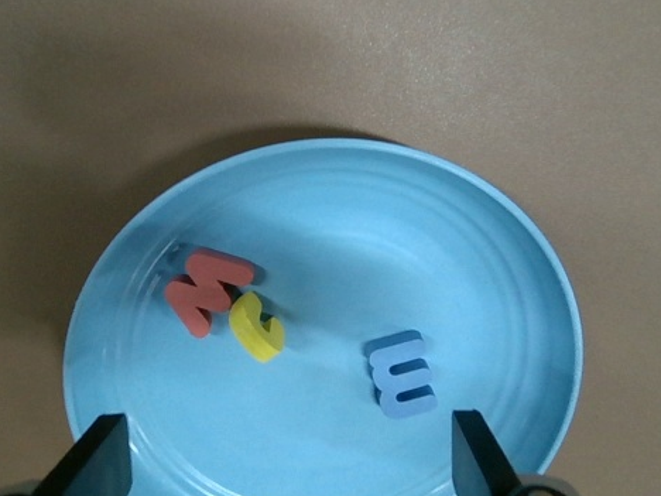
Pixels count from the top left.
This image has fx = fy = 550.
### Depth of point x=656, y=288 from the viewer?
233 mm

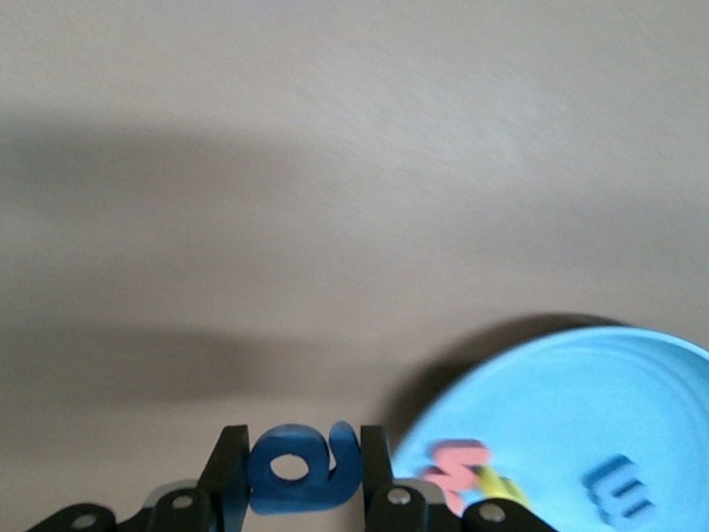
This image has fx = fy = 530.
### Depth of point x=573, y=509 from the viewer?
263 mm

